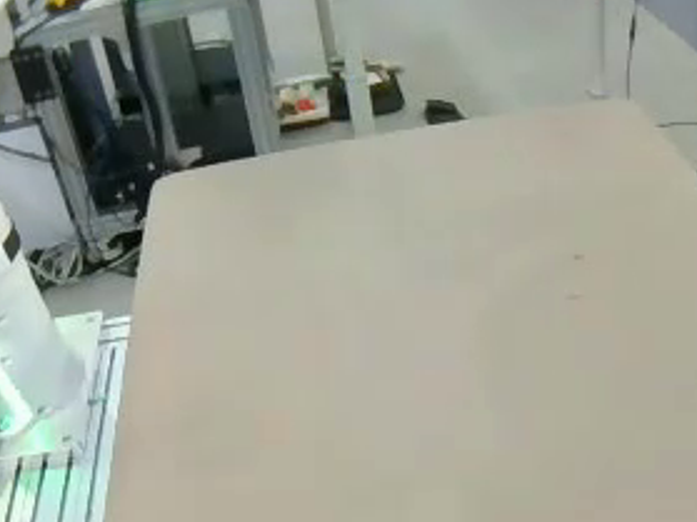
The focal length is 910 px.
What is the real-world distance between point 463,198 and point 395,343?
240 mm

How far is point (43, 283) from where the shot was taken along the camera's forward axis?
2.50 metres

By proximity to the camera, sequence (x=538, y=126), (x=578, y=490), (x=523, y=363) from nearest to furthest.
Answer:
(x=578, y=490) < (x=523, y=363) < (x=538, y=126)

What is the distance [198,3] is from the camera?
7.312ft

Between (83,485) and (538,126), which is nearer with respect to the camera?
(83,485)

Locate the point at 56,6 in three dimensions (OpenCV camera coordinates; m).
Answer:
(-0.777, -0.684, 2.251)

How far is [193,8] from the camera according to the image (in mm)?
2231

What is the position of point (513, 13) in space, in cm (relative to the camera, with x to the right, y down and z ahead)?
(72.7, -110.9, 386.9)

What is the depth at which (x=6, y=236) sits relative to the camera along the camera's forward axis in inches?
34.94

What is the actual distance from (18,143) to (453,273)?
192.4 cm

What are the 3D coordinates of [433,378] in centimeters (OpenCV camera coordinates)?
(6.9, 9.5, 72.3)

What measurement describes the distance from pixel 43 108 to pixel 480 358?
6.461 feet

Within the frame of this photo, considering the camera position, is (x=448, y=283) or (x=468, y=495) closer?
(x=468, y=495)

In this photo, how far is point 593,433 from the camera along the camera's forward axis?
647mm

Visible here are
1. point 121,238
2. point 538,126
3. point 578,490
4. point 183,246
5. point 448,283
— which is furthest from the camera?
point 121,238

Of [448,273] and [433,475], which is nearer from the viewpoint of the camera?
[433,475]

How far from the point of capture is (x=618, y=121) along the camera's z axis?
1041mm

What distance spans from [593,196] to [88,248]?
1.89 meters

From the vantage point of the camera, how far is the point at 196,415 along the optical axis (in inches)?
28.66

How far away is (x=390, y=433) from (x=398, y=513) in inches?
3.17

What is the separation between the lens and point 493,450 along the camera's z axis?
2.130 ft

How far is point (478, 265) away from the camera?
0.84 metres

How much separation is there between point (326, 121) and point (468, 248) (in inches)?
88.47
